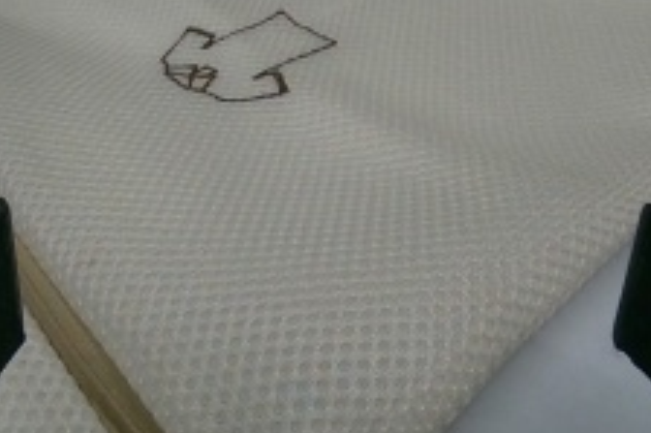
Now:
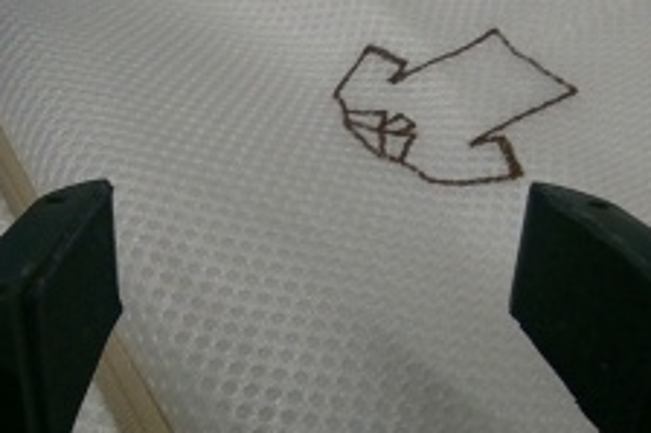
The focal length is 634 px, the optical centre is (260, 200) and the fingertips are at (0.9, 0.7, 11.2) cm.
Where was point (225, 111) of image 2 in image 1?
[80, 77]
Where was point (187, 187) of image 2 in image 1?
[52, 123]
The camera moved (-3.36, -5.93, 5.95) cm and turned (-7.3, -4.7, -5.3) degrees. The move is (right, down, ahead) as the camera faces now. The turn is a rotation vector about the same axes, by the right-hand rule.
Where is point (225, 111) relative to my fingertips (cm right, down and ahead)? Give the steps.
Match in image 1: (80, 77)
Lens distortion: small
Corrected for the turn = (80, 77) rotated by (7.3, 4.7, 5.3) degrees = (146, -20)
Parallax in y = -20 − 111 = -131 px
Pixels from centre = -20 − 200 = -220 px
Depth = (focal length × move down − pixels from centre × move ahead) ÷ parallax = (634 × (-5.93) − (-220) × 5.95) ÷ (-131) = (-3759.62 − (-1309)) ÷ (-131) = -2450.62 ÷ (-131) = 18.7 cm
Right of the camera = (x − centre x) × depth ÷ focal length = (225 − 260) × 18.7 ÷ 634 = -1.0 cm
Down from the camera = (y − centre y) × depth ÷ focal length = (111 − 200) × 18.7 ÷ 634 = -2.6 cm
Offset = (right, down, depth) − fingertips = (-1.0, -2.6, 18.7) − (0.9, 0.7, 11.2) = (-1.9, -3.3, 7.5) cm
Between the fingers? no
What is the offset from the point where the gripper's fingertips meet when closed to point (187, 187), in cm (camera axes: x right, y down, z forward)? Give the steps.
Match in image 1: (52, 123)
Lens distortion: small
Corrected for the turn = (52, 123) rotated by (7.3, 4.7, 5.3) degrees = (115, 25)
Parallax in y = 25 − 187 = -162 px
Pixels from centre = 25 − 200 = -175 px
Depth = (focal length × move down − pixels from centre × move ahead) ÷ parallax = (634 × (-5.93) − (-175) × 5.95) ÷ (-162) = (-3759.62 − (-1041.25)) ÷ (-162) = -2718.37 ÷ (-162) = 16.8 cm
Right of the camera = (x − centre x) × depth ÷ focal length = (187 − 260) × 16.8 ÷ 634 = -1.9 cm
Down from the camera = (y − centre y) × depth ÷ focal length = (187 − 200) × 16.8 ÷ 634 = -0.3 cm
Offset = (right, down, depth) − fingertips = (-1.9, -0.3, 16.8) − (0.9, 0.7, 11.2) = (-2.8, -1.0, 5.6) cm
Between the fingers? no
